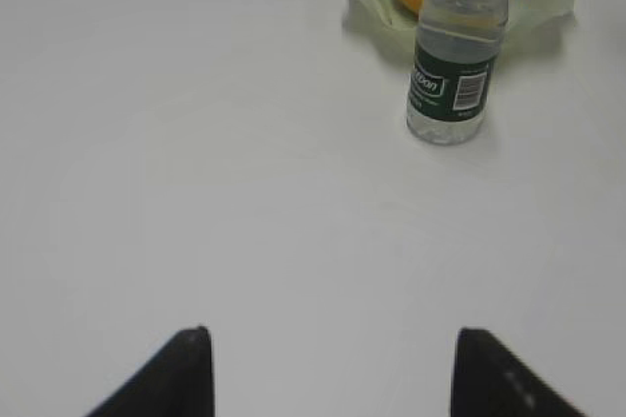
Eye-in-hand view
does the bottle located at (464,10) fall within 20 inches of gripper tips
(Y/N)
Y.

